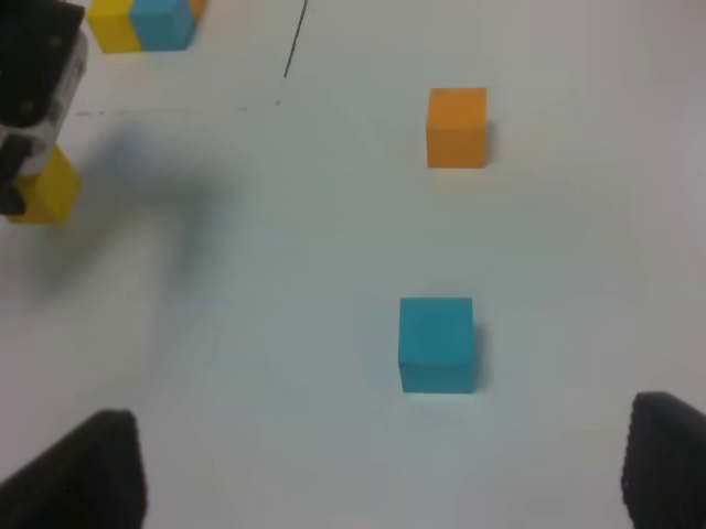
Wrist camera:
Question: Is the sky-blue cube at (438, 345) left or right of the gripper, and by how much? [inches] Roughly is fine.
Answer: right 2

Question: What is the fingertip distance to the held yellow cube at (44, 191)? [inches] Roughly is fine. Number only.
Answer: 14

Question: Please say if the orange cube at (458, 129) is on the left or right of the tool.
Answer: right

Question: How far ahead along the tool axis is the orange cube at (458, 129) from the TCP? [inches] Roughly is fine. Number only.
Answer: 14

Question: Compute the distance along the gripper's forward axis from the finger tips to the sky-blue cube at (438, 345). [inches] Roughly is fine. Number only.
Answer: 8

